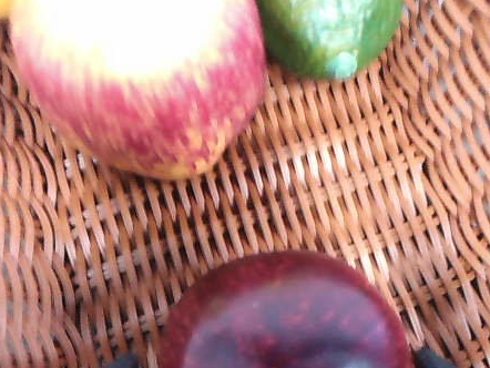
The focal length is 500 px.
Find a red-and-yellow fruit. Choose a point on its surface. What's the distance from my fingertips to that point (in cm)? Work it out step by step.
Where the fingertips would meet: pixel (282, 364), depth ~ 12.3 cm
Red-and-yellow fruit: pixel (143, 68), depth ~ 12.4 cm
Ahead = object depth - fingertip depth = 12.4 - 12.3 = 0.1 cm
Right of the fingertips ~ -3.4 cm
Down from the fingertips ~ -7.3 cm
Total distance = sqrt(ahead**2 + right**2 + down**2) = sqrt(0.1**2 + (-3.4)**2 + (-7.3)**2) = 8.1 cm
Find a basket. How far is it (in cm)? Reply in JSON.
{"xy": [459, 171], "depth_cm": 16.9}
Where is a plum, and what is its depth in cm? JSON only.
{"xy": [286, 361], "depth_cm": 10.5}
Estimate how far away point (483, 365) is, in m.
0.163
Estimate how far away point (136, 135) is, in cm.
13.5
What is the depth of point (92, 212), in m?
0.178
